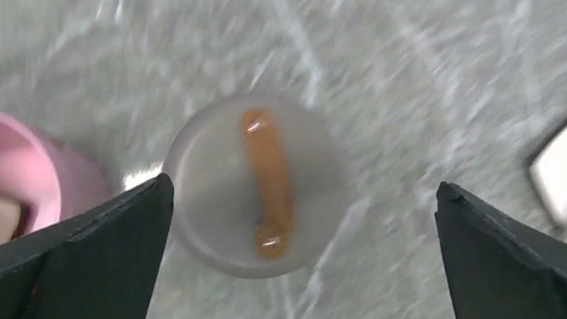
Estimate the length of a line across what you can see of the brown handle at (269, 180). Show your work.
True span ≈ 8.1 cm
Opposite edges: (259, 110), (280, 256)
Apparent span = √((280 − 259)² + (256 − 110)²) = 148 px
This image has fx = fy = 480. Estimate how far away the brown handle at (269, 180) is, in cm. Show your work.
Depth = focal length × true span ÷ apparent span = 480 × 8.1 ÷ 148 = 26.3 cm
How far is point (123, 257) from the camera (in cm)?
11.4
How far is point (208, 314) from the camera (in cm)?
39.8
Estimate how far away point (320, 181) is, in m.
0.272
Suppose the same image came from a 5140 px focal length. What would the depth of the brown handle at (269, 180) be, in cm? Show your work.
Depth = focal length × true span ÷ apparent span = 5140 × 8.1 ÷ 148 = 281.3 cm
